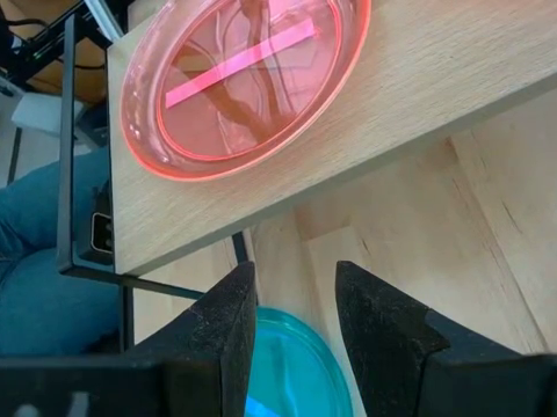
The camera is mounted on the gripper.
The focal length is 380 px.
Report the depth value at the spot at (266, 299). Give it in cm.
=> Approx. 32.3 centimetres
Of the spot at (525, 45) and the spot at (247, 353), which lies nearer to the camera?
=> The spot at (247, 353)
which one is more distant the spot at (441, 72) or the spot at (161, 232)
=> The spot at (161, 232)
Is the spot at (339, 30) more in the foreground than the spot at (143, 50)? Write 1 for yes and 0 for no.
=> 1
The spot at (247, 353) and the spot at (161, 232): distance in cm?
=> Approx. 13.3 centimetres
